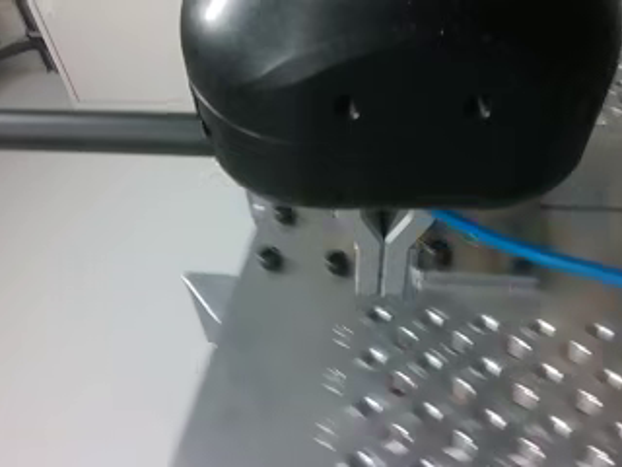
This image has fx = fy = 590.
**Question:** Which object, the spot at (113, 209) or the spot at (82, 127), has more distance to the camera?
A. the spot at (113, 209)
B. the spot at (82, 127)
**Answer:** A.

